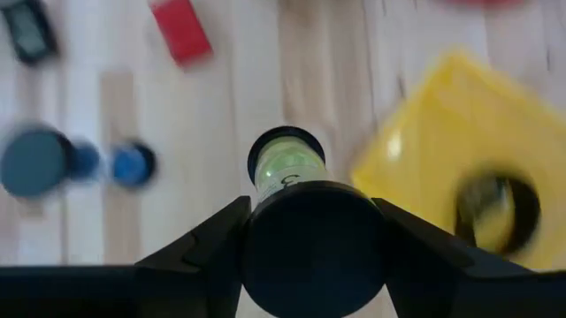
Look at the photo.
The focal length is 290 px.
Of pixel x=401, y=48 and pixel x=429, y=254, the lower depth value goes to pixel x=429, y=254.
The distance from the camera to pixel x=156, y=132 comes out to 27 centimeters.
The distance between the lens and pixel x=222, y=111 is 26 centimeters.
From pixel x=429, y=254 to pixel x=447, y=155 it is 20 centimeters.
